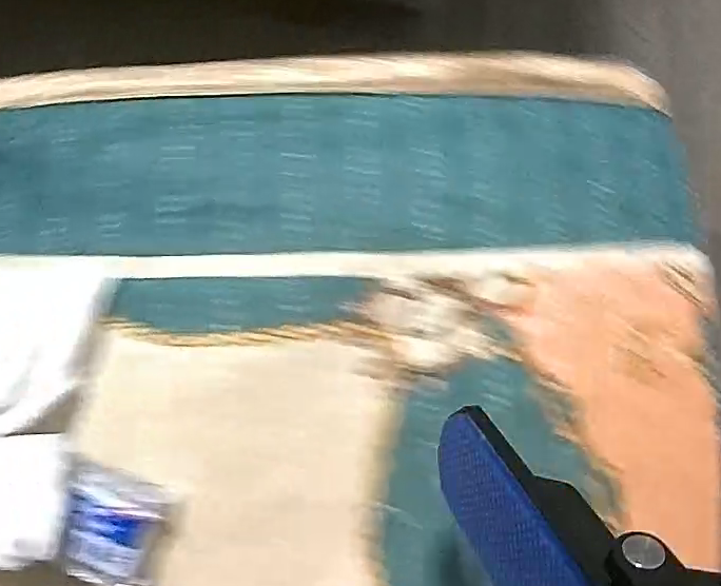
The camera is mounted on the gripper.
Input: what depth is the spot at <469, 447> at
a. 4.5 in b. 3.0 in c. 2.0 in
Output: a.
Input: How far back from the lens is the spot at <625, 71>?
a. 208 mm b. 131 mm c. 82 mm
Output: a.
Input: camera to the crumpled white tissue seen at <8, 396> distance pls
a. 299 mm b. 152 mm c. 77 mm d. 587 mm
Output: b.
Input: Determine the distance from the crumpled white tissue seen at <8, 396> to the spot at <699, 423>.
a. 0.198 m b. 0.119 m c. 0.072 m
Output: a.
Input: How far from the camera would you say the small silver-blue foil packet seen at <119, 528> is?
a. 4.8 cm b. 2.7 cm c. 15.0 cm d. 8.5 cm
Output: c.
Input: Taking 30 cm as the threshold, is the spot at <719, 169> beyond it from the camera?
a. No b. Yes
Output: b.
